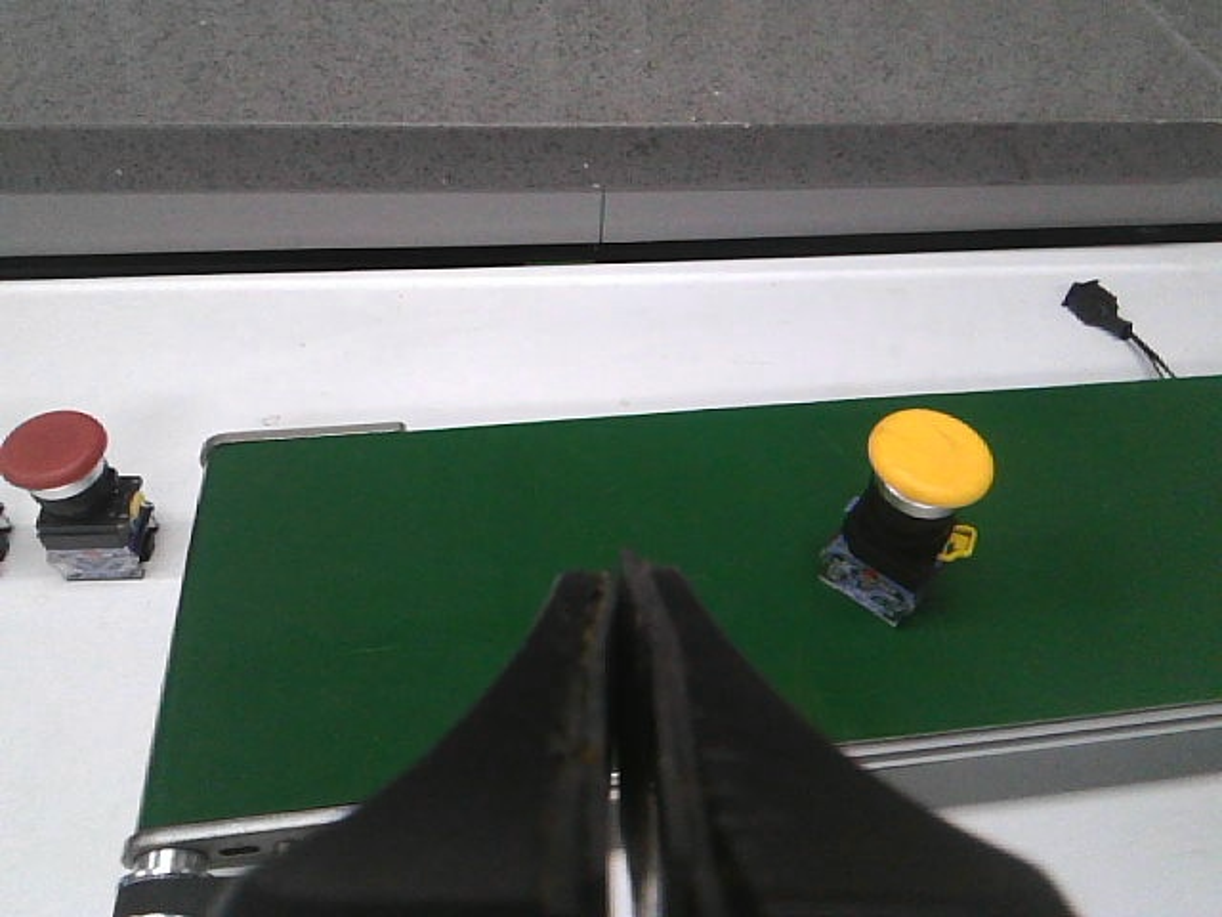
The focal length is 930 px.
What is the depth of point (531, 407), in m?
0.489
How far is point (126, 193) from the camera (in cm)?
50.8
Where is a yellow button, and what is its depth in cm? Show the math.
Location: (927, 453)
Edges: (869, 458), (991, 458)
Apparent size = 991 - 869 = 122 px
Physical size: about 3.7 cm
Distance = focal length * physical size / apparent size = 930 * 3.7 / 122 = 28.2 cm
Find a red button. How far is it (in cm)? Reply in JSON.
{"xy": [58, 447], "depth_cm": 36.3}
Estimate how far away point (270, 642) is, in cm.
32.0
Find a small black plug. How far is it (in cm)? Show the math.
Location: (1089, 300)
Edges: (1072, 285), (1130, 337)
Apparent size = sqrt((1130 - 1072)^2 + (337 - 285)^2) = 78 px
Physical size: about 4.4 cm
Distance = focal length * physical size / apparent size = 930 * 4.4 / 78 = 52.5 cm
